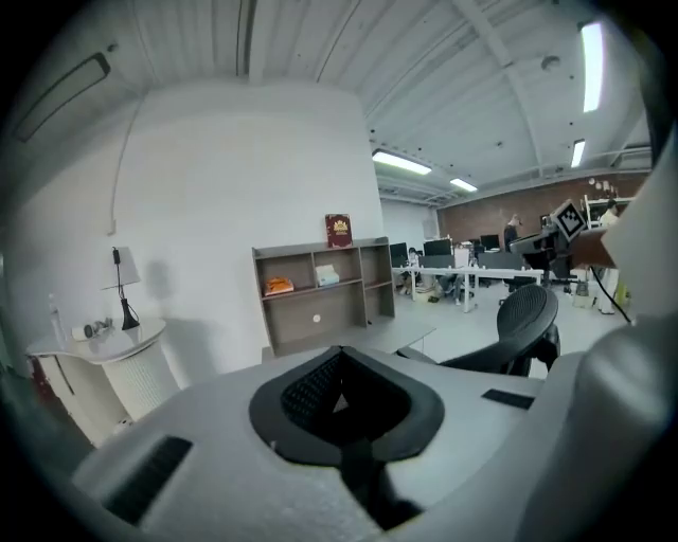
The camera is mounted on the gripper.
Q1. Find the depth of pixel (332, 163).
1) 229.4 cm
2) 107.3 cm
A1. 2) 107.3 cm

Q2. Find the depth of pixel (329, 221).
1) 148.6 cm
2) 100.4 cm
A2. 2) 100.4 cm

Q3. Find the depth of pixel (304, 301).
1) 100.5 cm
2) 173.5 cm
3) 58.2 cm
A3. 1) 100.5 cm

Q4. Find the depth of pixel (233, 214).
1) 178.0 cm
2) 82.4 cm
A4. 2) 82.4 cm

